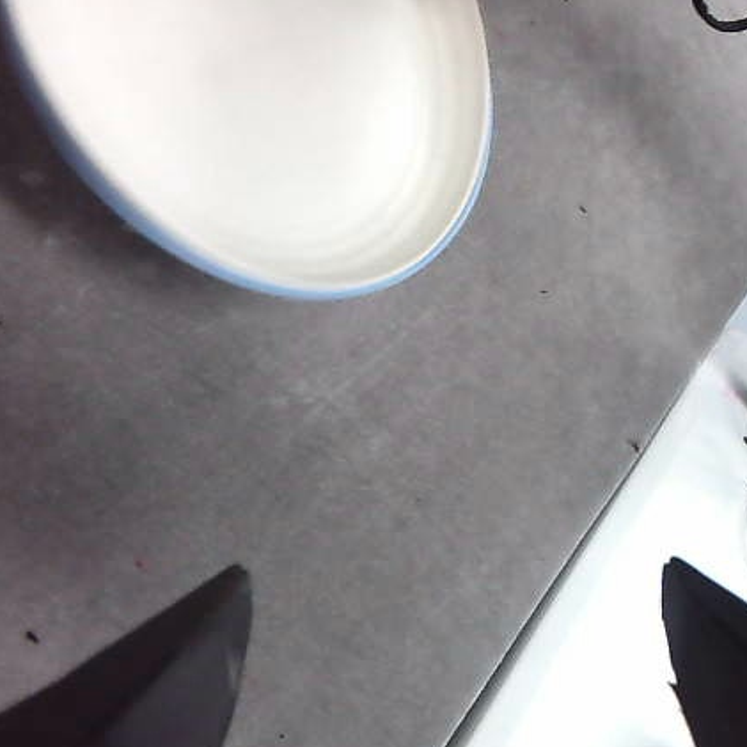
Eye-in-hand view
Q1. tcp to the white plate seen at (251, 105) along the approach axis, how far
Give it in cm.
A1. The white plate seen at (251, 105) is 27 cm ahead.

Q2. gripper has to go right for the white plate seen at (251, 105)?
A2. no

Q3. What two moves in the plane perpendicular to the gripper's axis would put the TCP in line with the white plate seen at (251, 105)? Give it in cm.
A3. The alignment correction needed for the white plate seen at (251, 105) in the tool frame is 9 cm left and 6 cm up.

